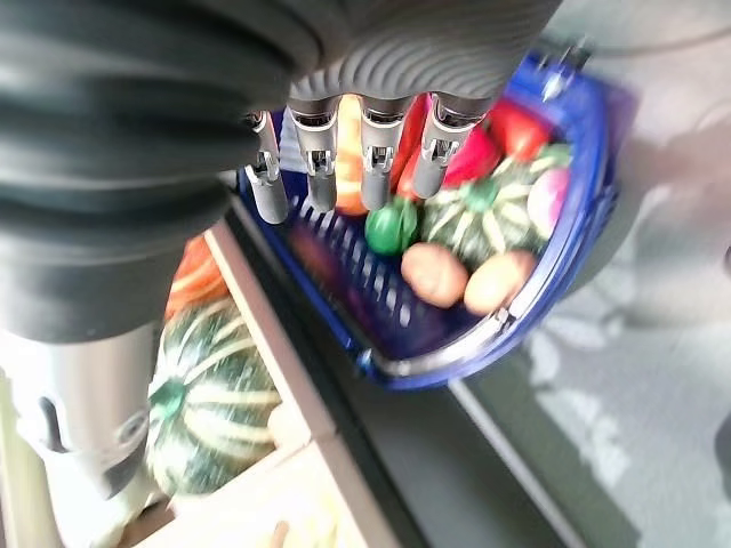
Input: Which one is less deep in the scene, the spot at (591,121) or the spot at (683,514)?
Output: The spot at (591,121)
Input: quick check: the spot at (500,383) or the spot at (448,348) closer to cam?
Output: The spot at (448,348)
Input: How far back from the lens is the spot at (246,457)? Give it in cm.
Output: 36.7 cm
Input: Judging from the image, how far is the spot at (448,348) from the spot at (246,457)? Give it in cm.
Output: 22.8 cm
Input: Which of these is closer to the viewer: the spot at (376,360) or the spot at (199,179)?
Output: The spot at (199,179)
